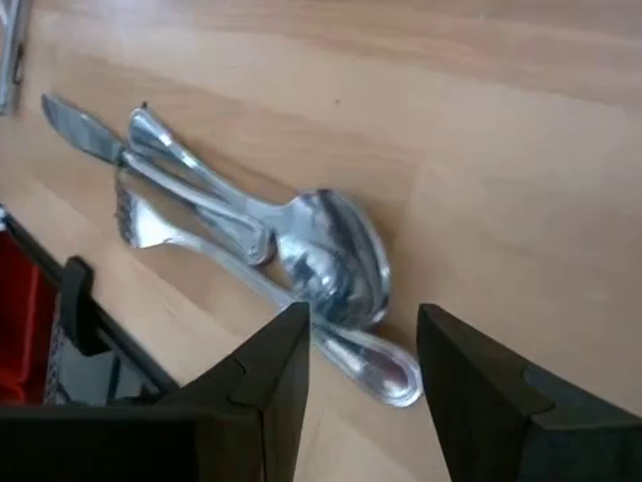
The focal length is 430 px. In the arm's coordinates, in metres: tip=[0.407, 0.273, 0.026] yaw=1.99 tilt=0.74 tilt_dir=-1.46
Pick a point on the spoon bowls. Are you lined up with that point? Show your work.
Spoon bowls: at (336, 268)
Spot straight below the gripper: (421, 294)
Gap right in the image ~ -0.024 m
Gap up in the image ~ 0.006 m
Image right, in the arm's axes = (cos(yaw), sin(yaw)) = (cos(1.99), sin(1.99)) = (-0.407, 0.913)
Image up, in the arm's axes = (-sin(yaw), cos(yaw)) = (-0.913, -0.407)
Move = gap right * image right + gap up * image up = -0.024 * (-0.407, 0.913) + 0.006 * (-0.913, -0.407) = (0.004, -0.024) m
Target = tip + move = (0.407, 0.273) + (0.004, -0.024) = (0.411, 0.249) m
Length of the move = sqrt(0.004**2 + (-0.024)**2) = 0.024 m
Lined up (within 0.02 m)? 0.024 >= 0.02, so no
